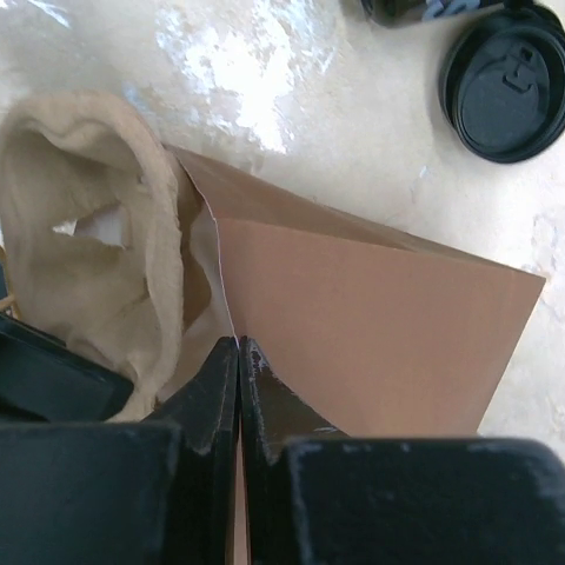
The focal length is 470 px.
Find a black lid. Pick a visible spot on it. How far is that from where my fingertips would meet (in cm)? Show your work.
Where the fingertips would meet: at (239, 345), depth ≈ 14.9 cm
Black lid: at (510, 85), depth ≈ 32.5 cm
Ahead = object depth − fingertip depth = 32.5 − 14.9 = 17.6 cm
Right of the fingertips ≈ 19.1 cm
Down from the fingertips ≈ -16.3 cm
Total distance = √(ahead² + right² + down²) = √(17.6² + 19.1² + (-16.3)²) = 30.7 cm
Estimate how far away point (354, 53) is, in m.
0.325
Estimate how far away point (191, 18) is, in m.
0.305
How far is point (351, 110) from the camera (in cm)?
34.1
